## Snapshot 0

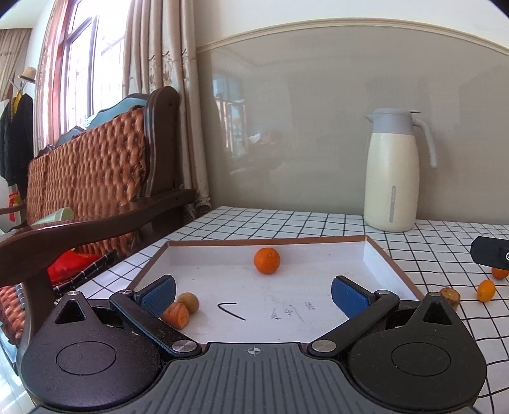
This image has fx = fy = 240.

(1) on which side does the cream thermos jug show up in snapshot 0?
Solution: right
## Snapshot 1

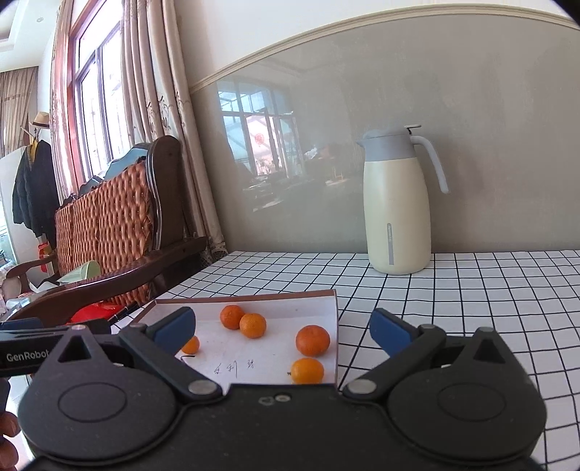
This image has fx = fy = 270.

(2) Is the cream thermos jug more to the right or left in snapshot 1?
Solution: right
